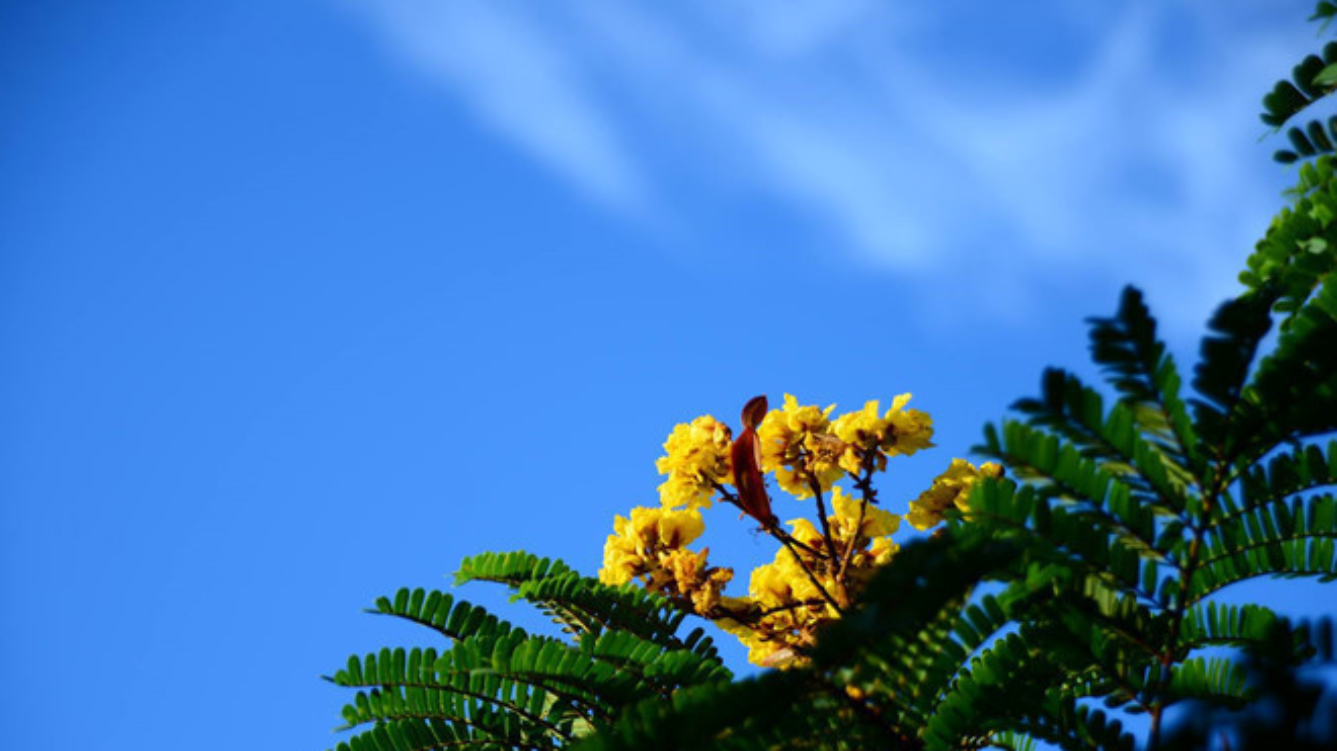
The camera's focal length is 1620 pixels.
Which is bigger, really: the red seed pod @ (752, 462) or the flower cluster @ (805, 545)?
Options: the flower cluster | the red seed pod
the flower cluster
